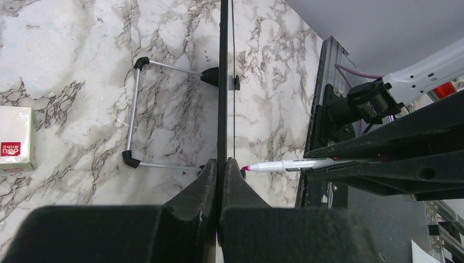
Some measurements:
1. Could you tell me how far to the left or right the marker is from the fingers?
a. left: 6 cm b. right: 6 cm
b
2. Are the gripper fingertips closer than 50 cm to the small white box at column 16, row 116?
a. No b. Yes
b
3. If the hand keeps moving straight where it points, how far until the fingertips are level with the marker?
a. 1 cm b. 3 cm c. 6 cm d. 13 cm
b
